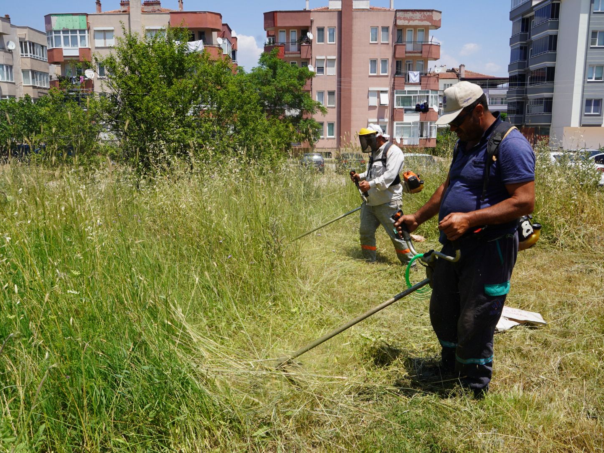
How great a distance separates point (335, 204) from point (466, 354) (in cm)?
652

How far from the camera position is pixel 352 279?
19.8ft

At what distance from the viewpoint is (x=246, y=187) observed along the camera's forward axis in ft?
19.6

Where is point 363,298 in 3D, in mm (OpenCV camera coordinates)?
(618, 731, 5324)

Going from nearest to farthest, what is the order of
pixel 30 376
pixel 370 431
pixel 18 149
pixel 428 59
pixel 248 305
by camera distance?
pixel 30 376
pixel 370 431
pixel 248 305
pixel 18 149
pixel 428 59

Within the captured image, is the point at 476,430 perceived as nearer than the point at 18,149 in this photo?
Yes

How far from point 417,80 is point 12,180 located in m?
47.7

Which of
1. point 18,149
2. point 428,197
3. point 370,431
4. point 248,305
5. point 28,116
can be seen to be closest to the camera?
point 370,431

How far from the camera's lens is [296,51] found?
49.0 metres

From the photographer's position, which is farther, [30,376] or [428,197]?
[428,197]

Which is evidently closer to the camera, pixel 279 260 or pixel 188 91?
pixel 279 260

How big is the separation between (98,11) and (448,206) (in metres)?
53.6

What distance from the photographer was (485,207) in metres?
3.04

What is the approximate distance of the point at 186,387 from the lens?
2.82 metres

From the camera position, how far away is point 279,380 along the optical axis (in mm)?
3234

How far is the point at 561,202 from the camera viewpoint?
7.95 metres

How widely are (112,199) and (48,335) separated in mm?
2344

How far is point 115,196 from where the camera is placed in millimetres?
4758

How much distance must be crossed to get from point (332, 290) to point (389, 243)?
9.01 feet

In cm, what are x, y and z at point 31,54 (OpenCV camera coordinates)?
(-2738, -1739, 5211)

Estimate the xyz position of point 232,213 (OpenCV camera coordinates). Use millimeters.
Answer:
(-705, -133, 5236)

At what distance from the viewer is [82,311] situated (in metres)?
2.83

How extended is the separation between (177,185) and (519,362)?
3504mm
